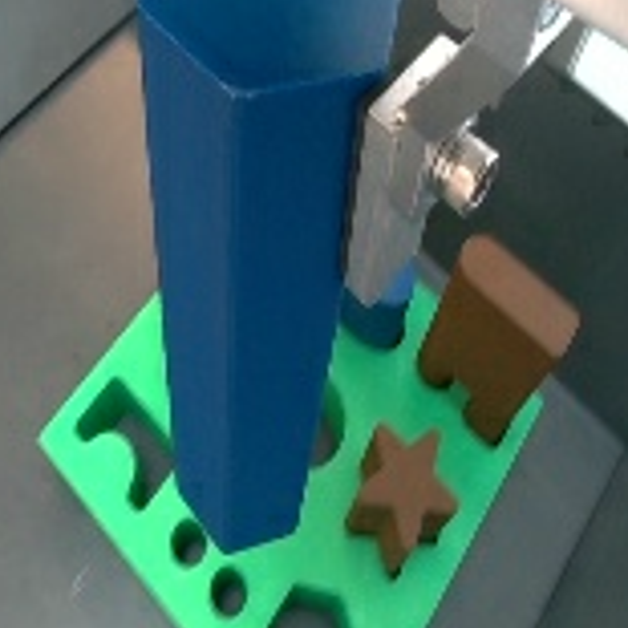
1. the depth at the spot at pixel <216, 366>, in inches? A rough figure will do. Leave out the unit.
6
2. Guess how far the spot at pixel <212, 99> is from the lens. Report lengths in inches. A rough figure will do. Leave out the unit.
4
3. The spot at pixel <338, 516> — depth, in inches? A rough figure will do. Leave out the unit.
15
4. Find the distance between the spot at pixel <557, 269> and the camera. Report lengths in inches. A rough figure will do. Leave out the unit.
18
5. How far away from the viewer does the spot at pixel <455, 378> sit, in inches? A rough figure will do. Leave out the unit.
17
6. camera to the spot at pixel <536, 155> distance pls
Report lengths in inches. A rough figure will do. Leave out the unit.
17
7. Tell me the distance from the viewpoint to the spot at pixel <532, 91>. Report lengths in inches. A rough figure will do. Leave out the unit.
16
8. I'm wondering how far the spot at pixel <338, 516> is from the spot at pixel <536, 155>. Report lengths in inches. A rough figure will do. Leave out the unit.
9
